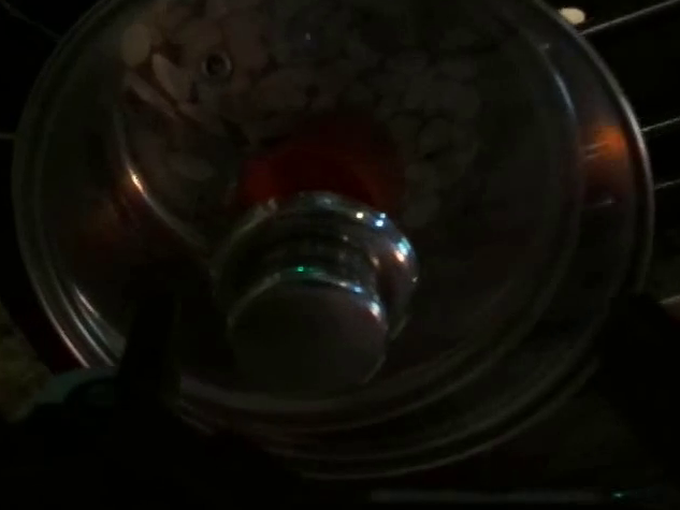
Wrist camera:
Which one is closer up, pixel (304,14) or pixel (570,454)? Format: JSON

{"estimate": "pixel (304,14)"}

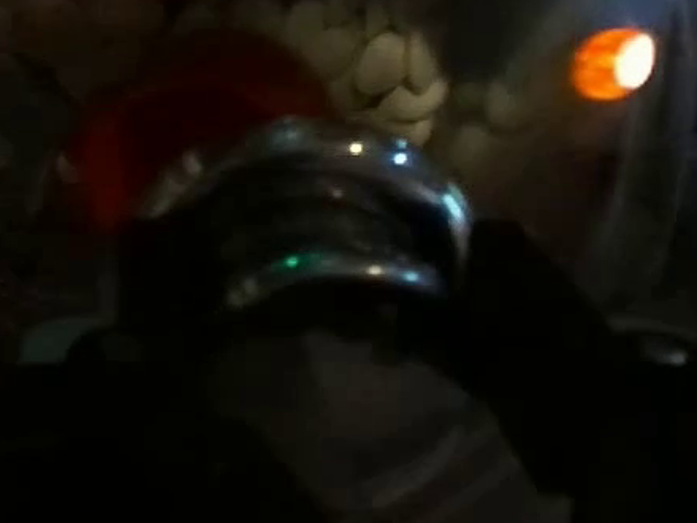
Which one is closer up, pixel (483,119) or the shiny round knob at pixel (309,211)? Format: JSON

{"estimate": "shiny round knob at pixel (309,211)"}

